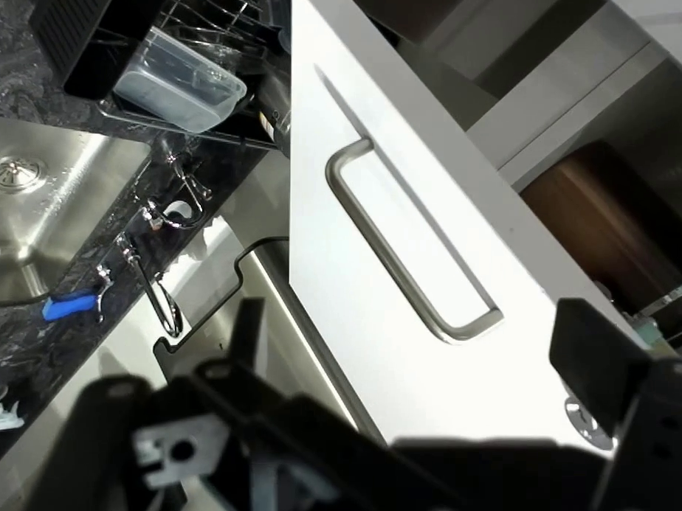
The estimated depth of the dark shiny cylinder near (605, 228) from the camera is 52.7 cm.
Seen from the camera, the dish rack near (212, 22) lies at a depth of 71.2 cm.
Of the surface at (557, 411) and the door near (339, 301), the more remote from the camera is the door near (339, 301).
